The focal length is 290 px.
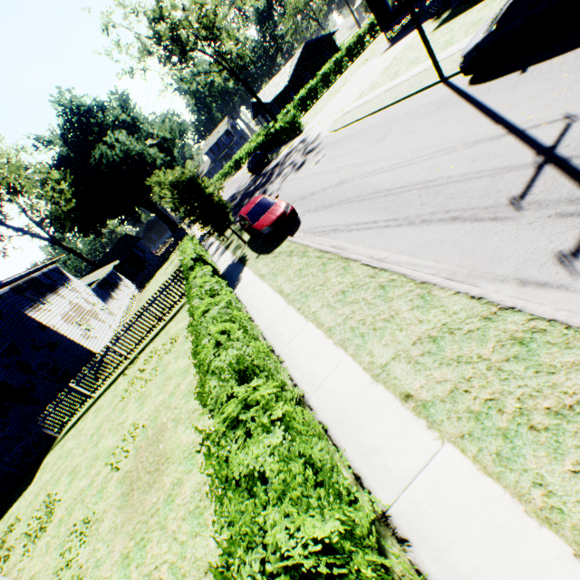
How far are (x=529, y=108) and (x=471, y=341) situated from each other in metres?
6.33

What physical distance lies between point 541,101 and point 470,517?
27.7 ft

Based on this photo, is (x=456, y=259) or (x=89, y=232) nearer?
(x=456, y=259)

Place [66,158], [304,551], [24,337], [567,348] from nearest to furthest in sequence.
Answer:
[304,551], [567,348], [24,337], [66,158]

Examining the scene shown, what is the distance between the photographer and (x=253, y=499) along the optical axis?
9.23 feet

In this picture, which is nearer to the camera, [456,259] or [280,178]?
[456,259]

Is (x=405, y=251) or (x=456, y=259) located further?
(x=405, y=251)

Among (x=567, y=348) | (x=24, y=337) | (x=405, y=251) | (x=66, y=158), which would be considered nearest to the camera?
(x=567, y=348)

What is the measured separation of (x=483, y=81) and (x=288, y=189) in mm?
10844

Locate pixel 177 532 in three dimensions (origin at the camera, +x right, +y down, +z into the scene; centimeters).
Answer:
(-220, 473, 566)

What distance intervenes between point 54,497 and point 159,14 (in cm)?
4008

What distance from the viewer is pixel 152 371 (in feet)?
43.5

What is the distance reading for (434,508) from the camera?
3.13 metres

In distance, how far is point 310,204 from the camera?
13227 millimetres

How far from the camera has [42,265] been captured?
22.5 meters

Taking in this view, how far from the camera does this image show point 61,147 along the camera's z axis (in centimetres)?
4956

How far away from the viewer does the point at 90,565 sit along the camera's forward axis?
6895 millimetres

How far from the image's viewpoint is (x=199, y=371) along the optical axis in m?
5.58

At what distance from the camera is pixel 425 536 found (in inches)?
119

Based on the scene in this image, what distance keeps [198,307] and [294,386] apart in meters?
3.89

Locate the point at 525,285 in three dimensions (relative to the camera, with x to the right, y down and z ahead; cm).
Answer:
(335, -7, 413)

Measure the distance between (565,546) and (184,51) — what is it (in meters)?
45.1

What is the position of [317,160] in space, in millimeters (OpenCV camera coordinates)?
(1693, -7911, 17766)
